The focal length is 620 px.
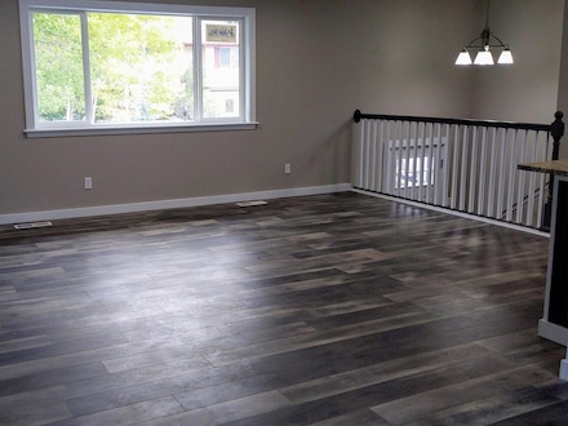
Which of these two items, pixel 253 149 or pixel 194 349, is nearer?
pixel 194 349

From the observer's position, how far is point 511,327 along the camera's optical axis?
3.69 meters

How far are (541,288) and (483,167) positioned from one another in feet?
6.93

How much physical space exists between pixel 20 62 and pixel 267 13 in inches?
112

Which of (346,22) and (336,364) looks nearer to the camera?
(336,364)

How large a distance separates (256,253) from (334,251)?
0.66 m

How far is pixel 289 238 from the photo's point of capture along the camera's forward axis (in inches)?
222

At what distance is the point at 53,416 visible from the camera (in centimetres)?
262

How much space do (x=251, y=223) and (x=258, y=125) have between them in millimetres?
1621

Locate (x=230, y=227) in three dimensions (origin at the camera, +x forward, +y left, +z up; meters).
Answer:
(5.98, 0.52, -0.14)

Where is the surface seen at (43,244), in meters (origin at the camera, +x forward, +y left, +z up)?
(5.28, 2.09, -0.28)

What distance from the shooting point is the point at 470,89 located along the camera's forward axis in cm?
899

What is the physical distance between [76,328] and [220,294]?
3.20ft

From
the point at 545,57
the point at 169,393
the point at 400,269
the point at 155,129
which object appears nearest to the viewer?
the point at 169,393

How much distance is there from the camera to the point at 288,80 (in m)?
7.43

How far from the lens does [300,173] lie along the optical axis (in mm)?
7720

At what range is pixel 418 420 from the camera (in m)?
2.68

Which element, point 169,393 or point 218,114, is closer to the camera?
point 169,393

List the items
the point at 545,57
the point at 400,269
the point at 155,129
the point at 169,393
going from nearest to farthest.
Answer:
1. the point at 169,393
2. the point at 400,269
3. the point at 155,129
4. the point at 545,57

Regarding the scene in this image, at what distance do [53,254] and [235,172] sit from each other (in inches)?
109

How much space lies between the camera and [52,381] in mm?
2922

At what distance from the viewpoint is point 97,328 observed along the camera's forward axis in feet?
11.6

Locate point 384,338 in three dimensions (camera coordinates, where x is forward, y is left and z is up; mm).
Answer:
(3491, -544, -688)
